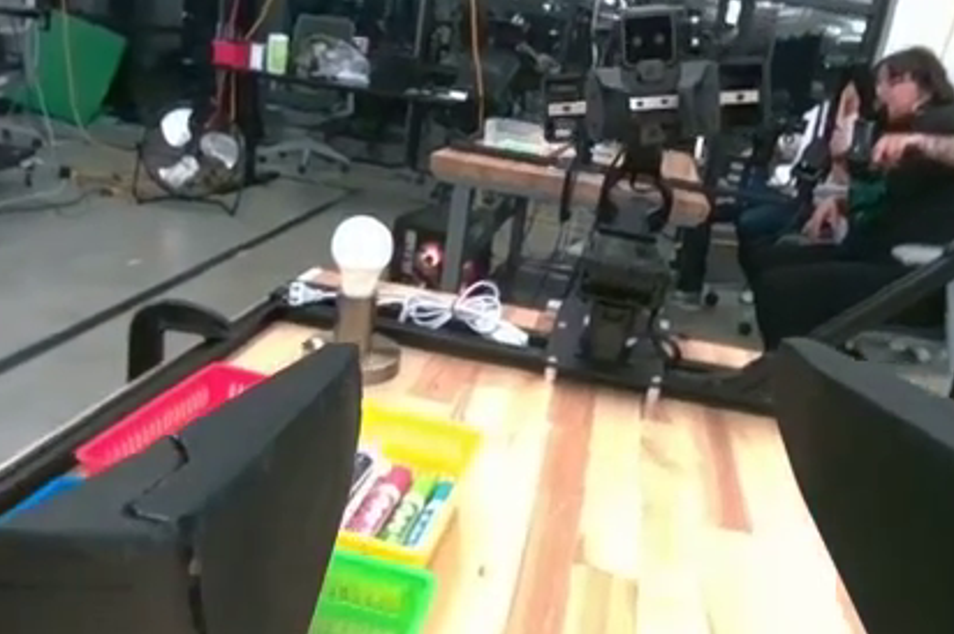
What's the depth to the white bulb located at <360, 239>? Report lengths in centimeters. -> 71.6 cm
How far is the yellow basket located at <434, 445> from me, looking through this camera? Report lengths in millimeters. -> 559 mm
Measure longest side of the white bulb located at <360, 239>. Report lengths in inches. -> 3.1 in
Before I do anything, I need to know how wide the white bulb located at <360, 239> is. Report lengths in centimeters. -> 5.5 cm
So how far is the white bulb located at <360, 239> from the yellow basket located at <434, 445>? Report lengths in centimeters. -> 23.7 cm
